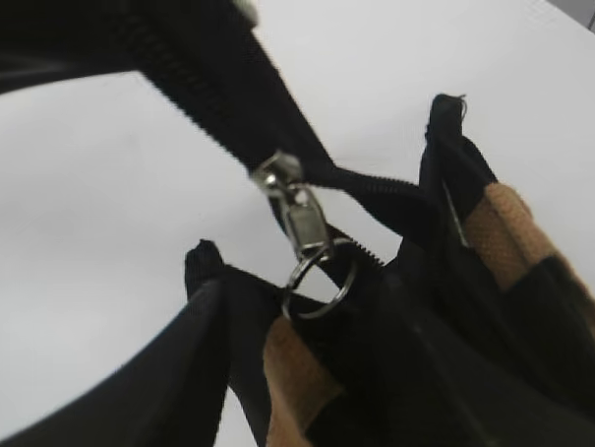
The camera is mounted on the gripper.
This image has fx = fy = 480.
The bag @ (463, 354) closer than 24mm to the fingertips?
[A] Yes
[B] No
B
